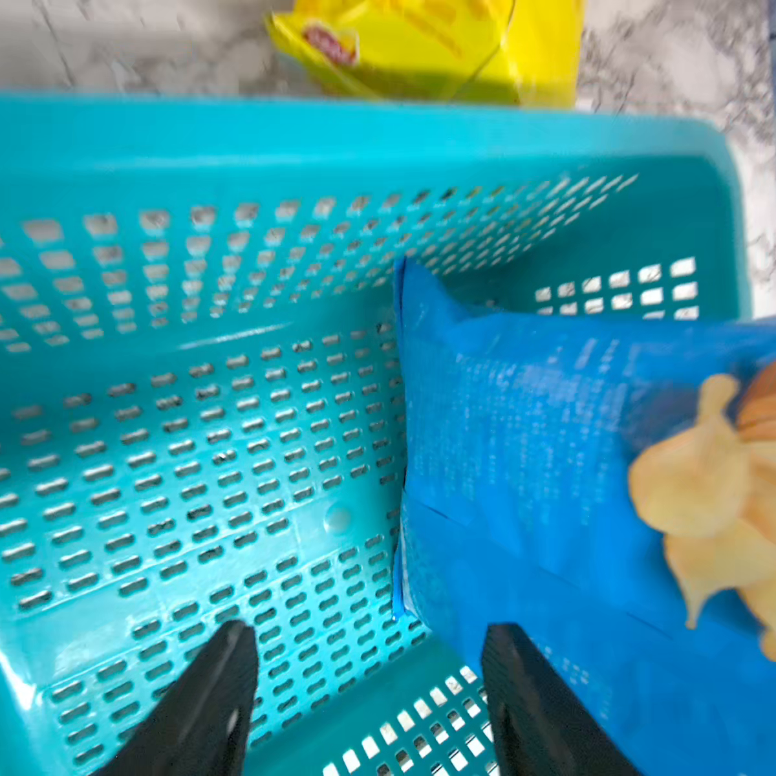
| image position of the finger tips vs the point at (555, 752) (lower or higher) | higher |
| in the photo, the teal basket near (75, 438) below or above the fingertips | above |
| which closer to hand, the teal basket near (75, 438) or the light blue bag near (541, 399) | light blue bag |
